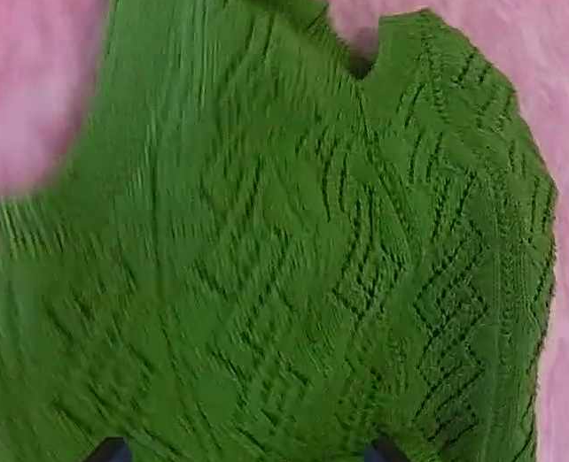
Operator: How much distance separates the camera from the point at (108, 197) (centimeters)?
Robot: 23.4 centimeters
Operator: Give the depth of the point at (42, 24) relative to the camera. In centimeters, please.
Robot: 24.7 centimeters
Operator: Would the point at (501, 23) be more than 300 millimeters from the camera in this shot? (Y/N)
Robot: Y
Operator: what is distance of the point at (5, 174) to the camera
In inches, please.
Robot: 9.1 inches
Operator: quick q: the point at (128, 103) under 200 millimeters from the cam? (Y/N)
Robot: N
